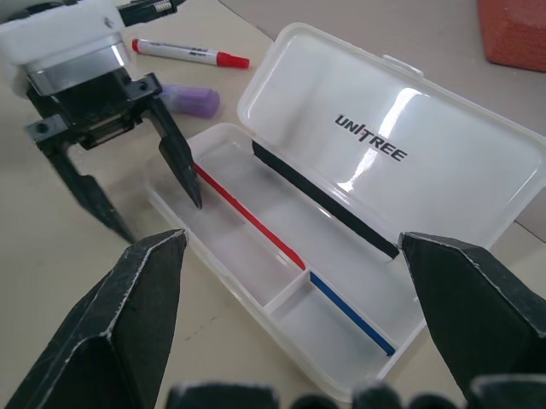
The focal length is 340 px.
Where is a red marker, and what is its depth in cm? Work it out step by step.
Location: (188, 54)
Edges: (132, 45), (249, 63)
Size in the image = sqrt((249 - 132)^2 + (63 - 45)^2) = 118 px
Actual size ≈ 12.7 cm
Distance from the camera = focal length * actual size / size in the image = 340 * 12.7 / 118 = 36.6 cm
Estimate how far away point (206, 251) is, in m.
0.206
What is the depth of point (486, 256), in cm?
7.3
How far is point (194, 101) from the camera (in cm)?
29.2
